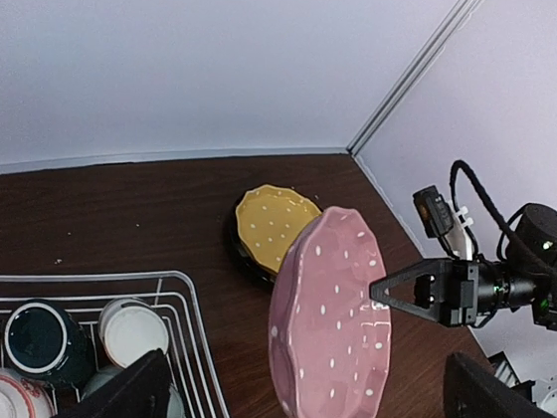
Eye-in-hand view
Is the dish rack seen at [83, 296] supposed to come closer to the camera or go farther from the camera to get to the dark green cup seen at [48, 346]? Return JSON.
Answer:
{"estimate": "closer"}
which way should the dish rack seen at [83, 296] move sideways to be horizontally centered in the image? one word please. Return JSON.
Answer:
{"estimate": "right"}
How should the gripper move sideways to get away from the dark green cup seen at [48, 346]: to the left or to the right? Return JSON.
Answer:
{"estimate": "right"}
